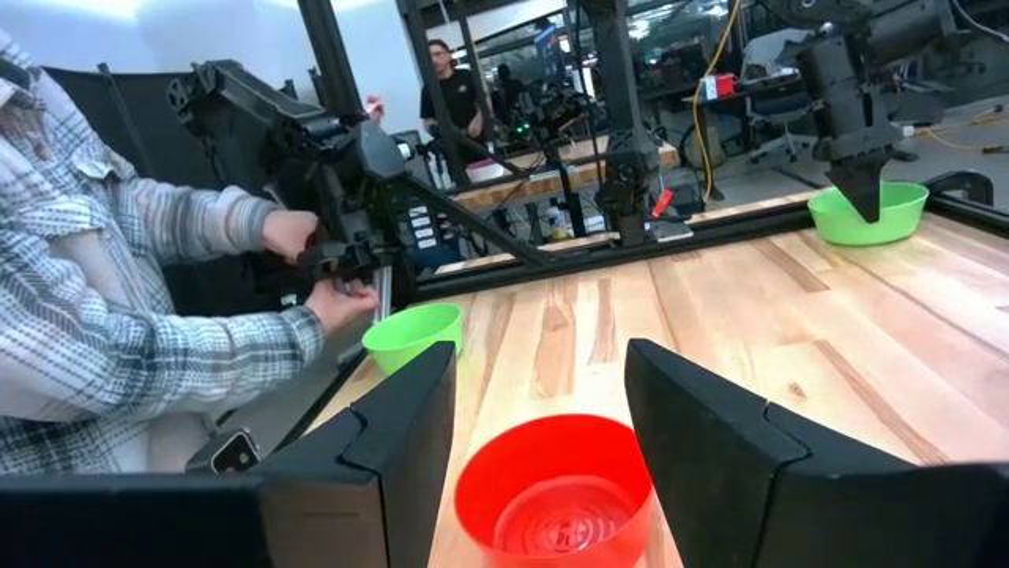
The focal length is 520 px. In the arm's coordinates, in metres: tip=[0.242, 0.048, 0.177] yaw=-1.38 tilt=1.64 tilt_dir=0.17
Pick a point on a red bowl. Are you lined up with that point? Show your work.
Red bowl: at (551, 497)
Going straight down, the gripper lands: below the picture
Error right in the picture ≈ -0.034 m
Error up in the picture ≈ 0.192 m
Picture right, in the arm's axes = (cos(yaw), sin(yaw)) = (cos(-1.38), sin(-1.38)) = (0.190, -0.982)
Picture up, in the arm's axes = (-sin(yaw), cos(yaw)) = (0.982, 0.190)
Move = error right × picture right + error up × picture up = -0.034 × (0.190, -0.982) + 0.192 × (0.982, 0.190) = (0.182, 0.070) m
Target = tip + move = (0.242, 0.048) + (0.182, 0.070) = (0.424, 0.118) m
Length of the move = √(0.182² + 0.070²) = 0.195 m
Lined up (within 0.02 m)? 0.195 ≥ 0.02, so no
